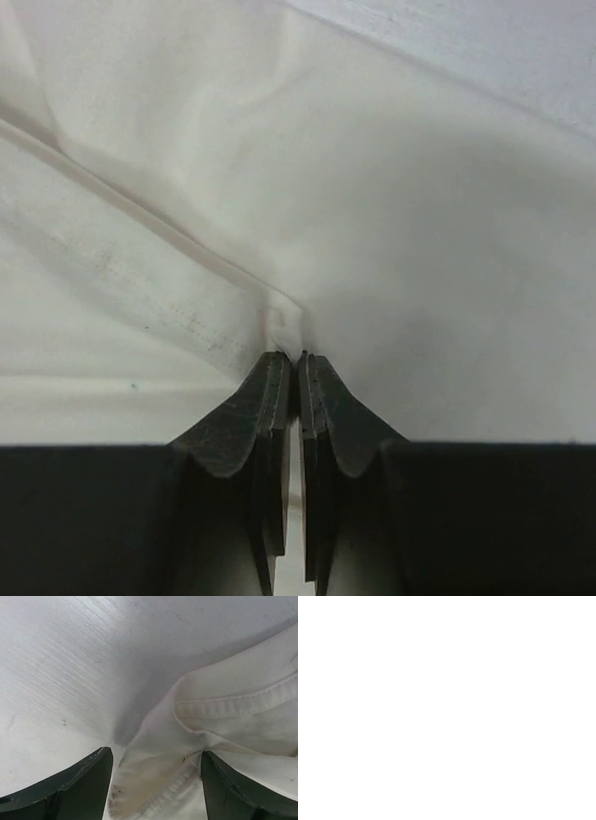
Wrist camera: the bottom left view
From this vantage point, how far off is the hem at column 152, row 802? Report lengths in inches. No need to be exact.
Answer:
6 inches
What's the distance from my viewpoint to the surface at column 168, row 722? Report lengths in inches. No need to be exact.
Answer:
5 inches
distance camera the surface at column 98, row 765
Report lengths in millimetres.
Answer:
123 millimetres
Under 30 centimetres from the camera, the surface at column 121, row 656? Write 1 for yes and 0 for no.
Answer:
1
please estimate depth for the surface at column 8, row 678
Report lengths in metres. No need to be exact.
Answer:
0.14 metres
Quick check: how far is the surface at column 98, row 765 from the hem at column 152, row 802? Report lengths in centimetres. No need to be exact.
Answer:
6 centimetres
